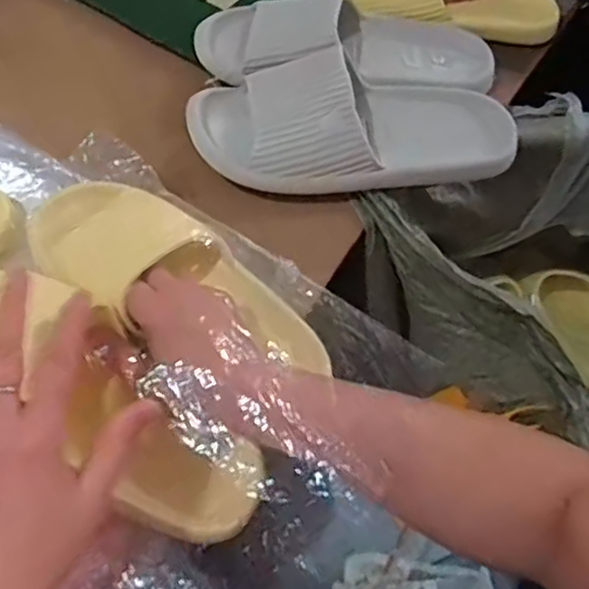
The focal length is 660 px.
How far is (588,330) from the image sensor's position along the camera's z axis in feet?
2.674

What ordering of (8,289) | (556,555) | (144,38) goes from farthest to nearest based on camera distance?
(144,38)
(556,555)
(8,289)

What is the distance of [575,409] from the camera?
566 millimetres

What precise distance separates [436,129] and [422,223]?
104mm

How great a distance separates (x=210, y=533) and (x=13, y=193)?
31.0cm

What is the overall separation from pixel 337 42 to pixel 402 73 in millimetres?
113

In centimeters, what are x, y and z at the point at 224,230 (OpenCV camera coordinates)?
(-5.6, -5.3, 51.9)

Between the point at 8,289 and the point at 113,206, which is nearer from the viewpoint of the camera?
the point at 8,289

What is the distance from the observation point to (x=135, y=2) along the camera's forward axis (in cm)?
68.1

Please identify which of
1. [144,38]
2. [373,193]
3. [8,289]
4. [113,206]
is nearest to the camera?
[8,289]

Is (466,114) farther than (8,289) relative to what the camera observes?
Yes

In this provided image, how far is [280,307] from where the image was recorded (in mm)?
514

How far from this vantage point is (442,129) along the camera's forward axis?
1.945 feet

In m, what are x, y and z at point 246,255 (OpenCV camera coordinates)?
(-0.040, -0.034, 0.535)

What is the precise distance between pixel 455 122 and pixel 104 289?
1.127 feet

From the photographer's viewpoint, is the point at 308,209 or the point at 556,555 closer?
the point at 556,555

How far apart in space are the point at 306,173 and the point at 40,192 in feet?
0.752

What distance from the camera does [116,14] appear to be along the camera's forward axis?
26.68 inches

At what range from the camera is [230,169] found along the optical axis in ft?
1.830

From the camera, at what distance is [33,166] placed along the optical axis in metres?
0.553

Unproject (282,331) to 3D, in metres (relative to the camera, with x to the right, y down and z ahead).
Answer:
(-0.010, 0.024, 0.511)

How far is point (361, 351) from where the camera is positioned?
48.1 centimetres

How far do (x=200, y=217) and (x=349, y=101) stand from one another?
158 mm
